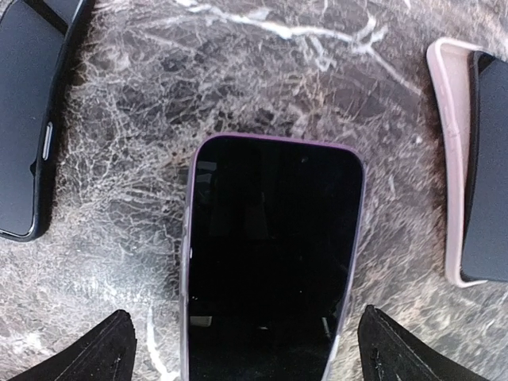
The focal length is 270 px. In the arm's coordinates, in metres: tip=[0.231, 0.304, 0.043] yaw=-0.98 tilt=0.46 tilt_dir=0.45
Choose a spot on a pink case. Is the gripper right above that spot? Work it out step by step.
Pink case: at (455, 160)
Where the gripper would land: (245, 312)
Offset right in the picture ≈ 0.115 m
Offset up in the picture ≈ 0.069 m
Picture right, in the arm's axes = (cos(yaw), sin(yaw)) = (cos(-0.98), sin(-0.98)) = (0.557, -0.830)
Picture up, in the arm's axes = (-sin(yaw), cos(yaw)) = (0.830, 0.557)
Move = offset right × picture right + offset up × picture up = 0.115 × (0.557, -0.830) + 0.069 × (0.830, 0.557) = (0.121, -0.057) m
New position = tip + move = (0.231, 0.304) + (0.121, -0.057) = (0.352, 0.247) m
Distance to move = √(0.121² + (-0.057)²) = 0.134 m
Lined up (within 0.02 m)? 0.134 ≥ 0.02, so no
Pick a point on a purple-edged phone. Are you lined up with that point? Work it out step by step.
Purple-edged phone: at (271, 262)
Where the gripper would land: (245, 312)
Offset right in the picture ≈ 0.010 m
Offset up in the picture ≈ 0.024 m
Picture right, in the arm's axes = (cos(yaw), sin(yaw)) = (cos(-0.98), sin(-0.98)) = (0.557, -0.830)
Picture up, in the arm's axes = (-sin(yaw), cos(yaw)) = (0.830, 0.557)
Move = offset right × picture right + offset up × picture up = 0.010 × (0.557, -0.830) + 0.024 × (0.830, 0.557) = (0.025, 0.005) m
New position = tip + move = (0.231, 0.304) + (0.025, 0.005) = (0.256, 0.309) m
Distance to move = √(0.025² + 0.005²) = 0.025 m
Lined up (within 0.02 m)? 0.025 ≥ 0.02, so no
